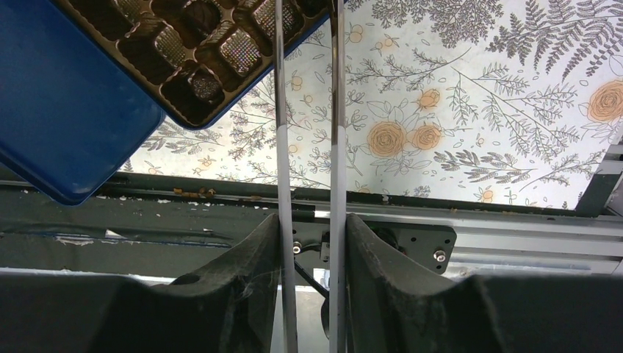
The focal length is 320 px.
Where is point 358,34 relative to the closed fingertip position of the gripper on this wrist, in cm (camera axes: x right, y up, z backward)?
(4.1, 14.9, -13.4)

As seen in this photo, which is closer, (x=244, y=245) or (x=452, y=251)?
(x=244, y=245)

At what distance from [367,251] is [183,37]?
24.0 centimetres

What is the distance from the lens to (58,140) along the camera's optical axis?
0.337 meters

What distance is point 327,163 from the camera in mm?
344

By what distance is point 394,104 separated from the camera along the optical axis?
31.2 cm

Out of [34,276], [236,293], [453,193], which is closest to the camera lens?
[34,276]

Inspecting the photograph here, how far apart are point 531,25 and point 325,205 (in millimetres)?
261

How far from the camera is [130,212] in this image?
379 millimetres

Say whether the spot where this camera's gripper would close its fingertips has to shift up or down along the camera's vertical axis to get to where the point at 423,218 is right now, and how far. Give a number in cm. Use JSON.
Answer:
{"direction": "down", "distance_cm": 2.7}

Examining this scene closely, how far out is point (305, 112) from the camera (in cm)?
31.8

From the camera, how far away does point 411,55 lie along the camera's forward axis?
29.1cm

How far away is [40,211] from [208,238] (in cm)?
20.3

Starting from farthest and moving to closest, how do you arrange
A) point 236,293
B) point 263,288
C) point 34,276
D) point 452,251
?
point 452,251 > point 263,288 > point 236,293 > point 34,276

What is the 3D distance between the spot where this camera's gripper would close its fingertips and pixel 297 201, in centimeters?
22.3

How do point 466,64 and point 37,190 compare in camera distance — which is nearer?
point 466,64

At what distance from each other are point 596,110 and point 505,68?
0.349ft

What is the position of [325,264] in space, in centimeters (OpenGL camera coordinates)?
(1.4, -10.5, -39.5)

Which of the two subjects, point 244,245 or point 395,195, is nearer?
point 244,245

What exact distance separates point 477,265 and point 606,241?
151 mm

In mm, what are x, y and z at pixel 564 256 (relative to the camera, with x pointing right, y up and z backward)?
(312, -95, -392)

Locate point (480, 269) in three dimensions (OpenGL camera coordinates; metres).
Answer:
(0.212, -0.114, -0.403)

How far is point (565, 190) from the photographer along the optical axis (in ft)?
1.153

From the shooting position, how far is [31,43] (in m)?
0.293

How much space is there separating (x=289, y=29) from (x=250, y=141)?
0.423 ft

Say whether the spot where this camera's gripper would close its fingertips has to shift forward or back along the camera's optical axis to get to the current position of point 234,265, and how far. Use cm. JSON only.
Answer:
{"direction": "back", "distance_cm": 6.6}

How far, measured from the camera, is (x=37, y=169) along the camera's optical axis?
0.354 m
